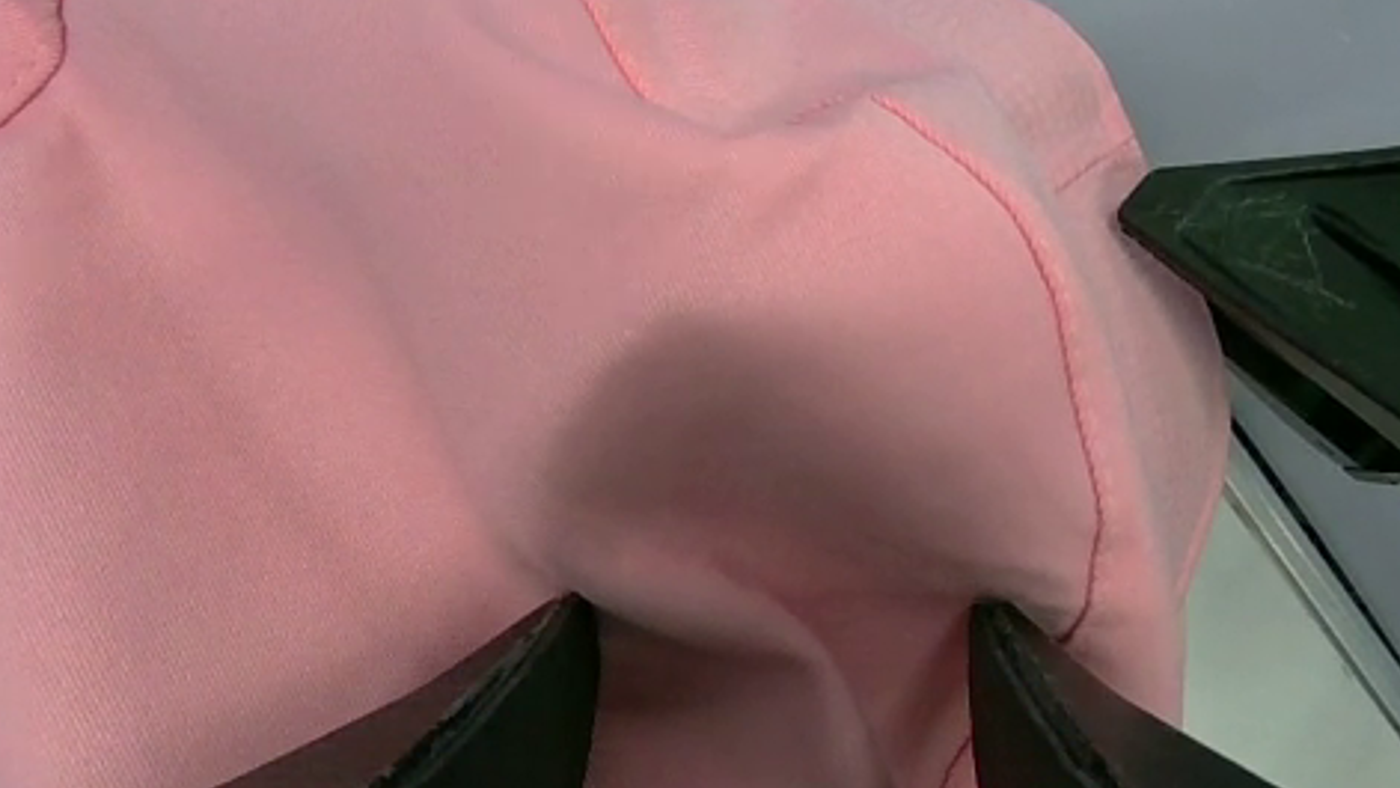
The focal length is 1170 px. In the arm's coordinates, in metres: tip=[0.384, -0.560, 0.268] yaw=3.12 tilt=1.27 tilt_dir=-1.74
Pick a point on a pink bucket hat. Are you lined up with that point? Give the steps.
Pink bucket hat: at (426, 257)
Where the gripper would land if it went straight down: (776, 626)
Error right in the picture ≈ -0.049 m
Error up in the picture ≈ 0.044 m
Picture right, in the arm's axes = (cos(yaw), sin(yaw)) = (cos(3.12), sin(3.12)) = (-1.000, 0.022)
Picture up, in the arm's axes = (-sin(yaw), cos(yaw)) = (-0.022, -1.000)
Move = error right × picture right + error up × picture up = -0.049 × (-1.000, 0.022) + 0.044 × (-0.022, -1.000) = (0.048, -0.045) m
Goal = tip + move = (0.384, -0.560) + (0.048, -0.045) = (0.432, -0.605) m
Distance to move = √(0.048² + (-0.045)²) = 0.066 m
Lined up (within 0.02 m)? 0.066 ≥ 0.02, so no
